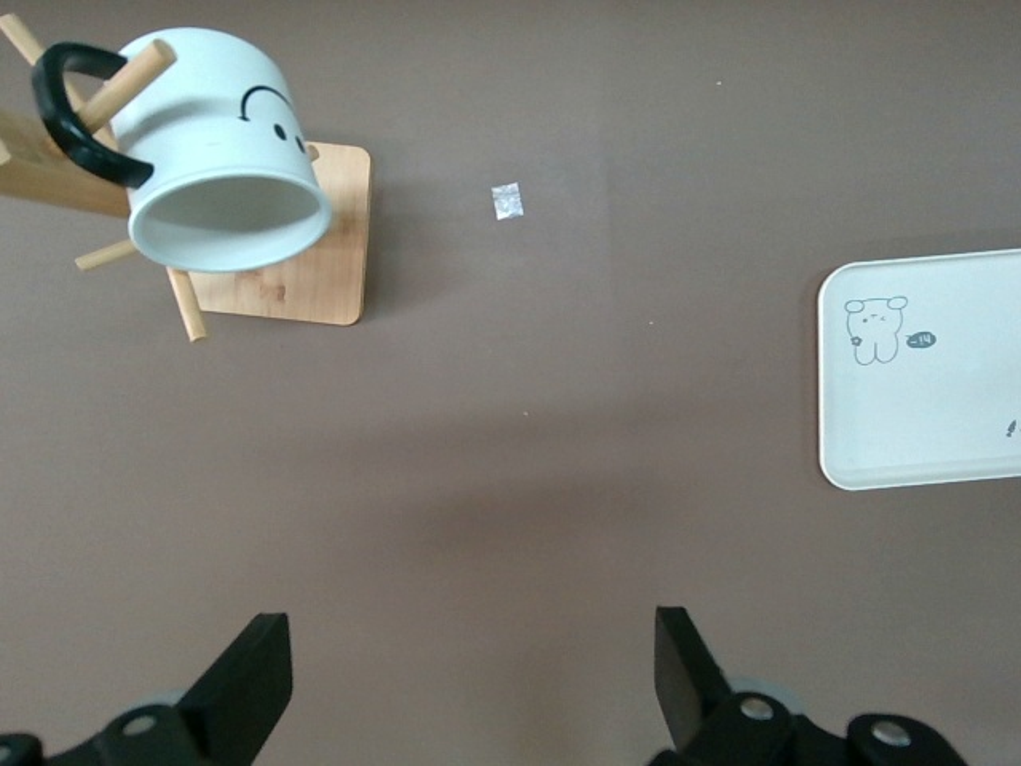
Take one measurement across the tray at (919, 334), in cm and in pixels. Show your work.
Actual size ≈ 21.9 cm
Edge pixels: (919, 257), (919, 484)
Size in the image = 484 − 257 = 227 px
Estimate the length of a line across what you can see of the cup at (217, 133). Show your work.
Actual size ≈ 9.6 cm
Edge pixels: (101, 176), (292, 107)
Size in the image = √((292 − 101)² + (176 − 107)²) = 203 px
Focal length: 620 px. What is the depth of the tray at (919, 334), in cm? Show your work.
Depth = focal length × actual size / size in the image = 620 × 21.9 / 227 = 59.8 cm
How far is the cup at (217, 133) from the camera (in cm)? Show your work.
Depth = focal length × actual size / size in the image = 620 × 9.6 / 203 = 29.3 cm
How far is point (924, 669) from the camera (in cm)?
63.9
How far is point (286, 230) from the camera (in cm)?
36.0
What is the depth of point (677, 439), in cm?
59.9
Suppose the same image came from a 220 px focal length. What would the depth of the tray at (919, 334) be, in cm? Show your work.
Depth = focal length × actual size / size in the image = 220 × 21.9 / 227 = 21.2 cm
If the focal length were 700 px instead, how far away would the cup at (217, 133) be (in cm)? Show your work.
Depth = focal length × actual size / size in the image = 700 × 9.6 / 203 = 33.1 cm
